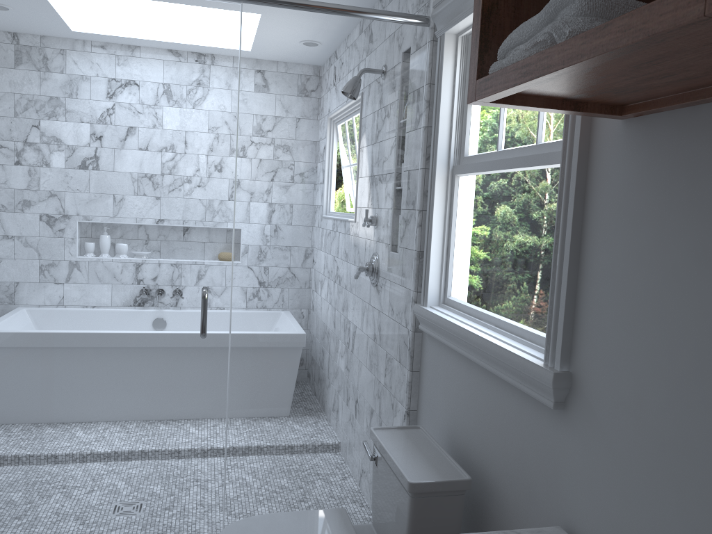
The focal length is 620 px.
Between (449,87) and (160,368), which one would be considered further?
(160,368)

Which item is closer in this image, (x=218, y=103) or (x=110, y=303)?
(x=110, y=303)

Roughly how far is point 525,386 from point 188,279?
499 cm

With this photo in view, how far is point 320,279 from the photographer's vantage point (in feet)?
21.0

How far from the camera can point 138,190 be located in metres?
6.29

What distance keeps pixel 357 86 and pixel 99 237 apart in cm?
297

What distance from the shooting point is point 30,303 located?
5.73 m

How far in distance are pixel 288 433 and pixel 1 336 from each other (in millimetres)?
2453

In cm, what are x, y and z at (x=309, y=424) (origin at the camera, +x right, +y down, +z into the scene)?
(-41, 141, 551)

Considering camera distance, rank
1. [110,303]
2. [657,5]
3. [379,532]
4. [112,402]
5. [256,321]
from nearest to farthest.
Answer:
[657,5] < [379,532] < [112,402] < [110,303] < [256,321]

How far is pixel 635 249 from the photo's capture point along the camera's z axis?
1.26 metres

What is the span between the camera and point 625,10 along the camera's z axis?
3.07 ft

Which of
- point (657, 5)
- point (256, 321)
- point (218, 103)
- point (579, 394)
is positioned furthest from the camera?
point (218, 103)

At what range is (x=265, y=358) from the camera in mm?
5518

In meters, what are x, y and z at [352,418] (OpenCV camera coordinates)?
(-0.03, 1.29, 5.25)

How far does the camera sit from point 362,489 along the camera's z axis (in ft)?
16.4

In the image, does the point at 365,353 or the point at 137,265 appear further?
the point at 137,265

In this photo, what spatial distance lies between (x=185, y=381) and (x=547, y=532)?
419 centimetres

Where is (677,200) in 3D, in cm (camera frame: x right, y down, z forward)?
(60, -12, 115)

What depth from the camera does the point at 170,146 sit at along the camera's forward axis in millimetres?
6562

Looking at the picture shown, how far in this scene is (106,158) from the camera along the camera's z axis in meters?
6.32

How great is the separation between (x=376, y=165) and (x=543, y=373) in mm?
4657

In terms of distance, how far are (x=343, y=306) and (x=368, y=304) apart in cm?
42
